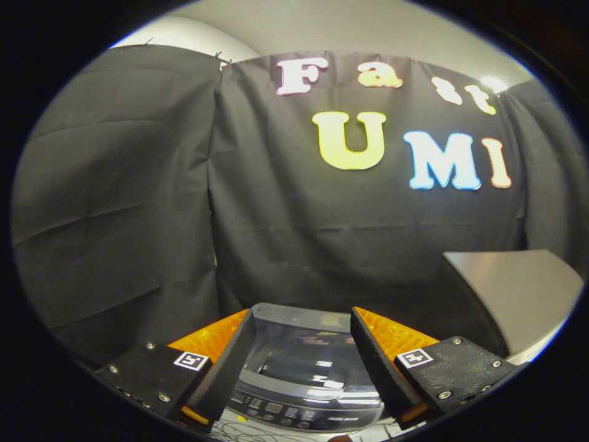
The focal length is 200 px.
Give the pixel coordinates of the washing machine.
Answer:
(303, 380)

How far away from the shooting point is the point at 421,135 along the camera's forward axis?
2.299ft

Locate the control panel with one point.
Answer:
(288,412)

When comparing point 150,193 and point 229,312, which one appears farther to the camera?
point 229,312

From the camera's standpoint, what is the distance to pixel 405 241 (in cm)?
78.0

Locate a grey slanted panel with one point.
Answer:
(515, 294)

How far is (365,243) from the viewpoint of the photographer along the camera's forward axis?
0.816 metres

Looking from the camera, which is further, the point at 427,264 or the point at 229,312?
the point at 229,312

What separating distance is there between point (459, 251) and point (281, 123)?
106.5 cm

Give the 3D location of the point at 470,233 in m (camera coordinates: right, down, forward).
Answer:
(0.813, 0.056, 0.662)

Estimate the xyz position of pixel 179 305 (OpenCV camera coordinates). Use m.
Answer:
(-0.467, 0.377, 0.640)

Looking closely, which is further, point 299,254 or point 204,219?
point 299,254

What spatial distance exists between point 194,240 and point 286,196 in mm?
433

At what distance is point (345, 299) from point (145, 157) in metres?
1.094

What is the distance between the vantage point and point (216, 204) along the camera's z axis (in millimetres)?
798

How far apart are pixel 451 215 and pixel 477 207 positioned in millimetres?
157

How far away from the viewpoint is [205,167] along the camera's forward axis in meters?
0.772

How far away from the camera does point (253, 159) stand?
0.802 metres

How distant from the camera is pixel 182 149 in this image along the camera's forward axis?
2.239ft

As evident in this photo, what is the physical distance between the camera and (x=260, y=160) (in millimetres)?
811
